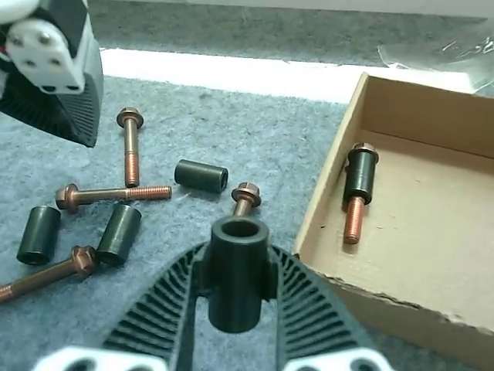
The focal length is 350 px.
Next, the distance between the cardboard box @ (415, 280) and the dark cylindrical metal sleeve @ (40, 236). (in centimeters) Approx. 22.7 centimetres
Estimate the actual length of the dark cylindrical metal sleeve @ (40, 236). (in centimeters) Approx. 3.7 centimetres
